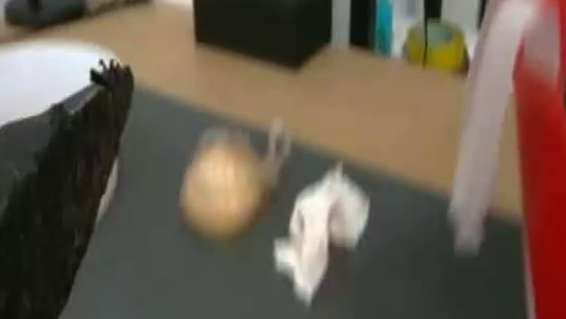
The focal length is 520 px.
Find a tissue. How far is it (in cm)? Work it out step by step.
Pixel: (332, 207)
Edges: (284, 272), (355, 185)
Size in pixels = sqrt((355 - 284)**2 + (272 - 185)**2) = 112 px
True size ~ 9.8 cm
Depth = focal length * true size / size in pixels = 520 * 9.8 / 112 = 45.5 cm
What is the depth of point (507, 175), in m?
0.57
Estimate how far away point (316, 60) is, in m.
0.82
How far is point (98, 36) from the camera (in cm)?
91.0
